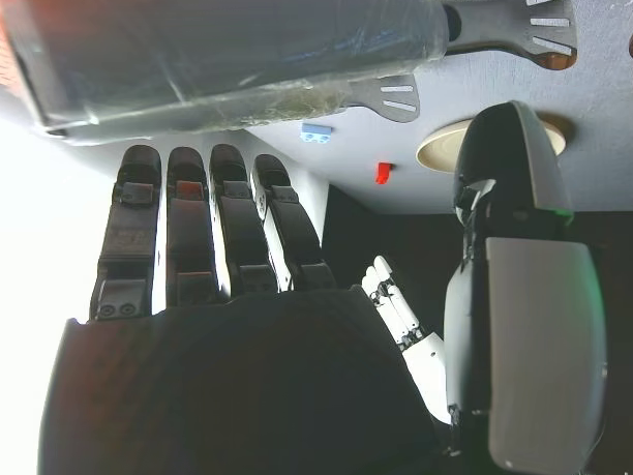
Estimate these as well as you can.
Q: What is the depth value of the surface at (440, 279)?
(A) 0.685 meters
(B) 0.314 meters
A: (A) 0.685 meters
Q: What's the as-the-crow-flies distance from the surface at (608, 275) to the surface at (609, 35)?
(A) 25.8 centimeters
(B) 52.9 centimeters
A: (B) 52.9 centimeters
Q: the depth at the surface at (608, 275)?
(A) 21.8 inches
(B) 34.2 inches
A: (A) 21.8 inches
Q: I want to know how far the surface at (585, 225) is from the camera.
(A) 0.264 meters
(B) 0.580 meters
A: (B) 0.580 meters
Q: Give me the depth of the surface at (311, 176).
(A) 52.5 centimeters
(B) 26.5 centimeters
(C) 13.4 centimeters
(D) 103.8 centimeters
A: (A) 52.5 centimeters
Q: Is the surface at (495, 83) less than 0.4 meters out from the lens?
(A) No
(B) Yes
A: (B) Yes
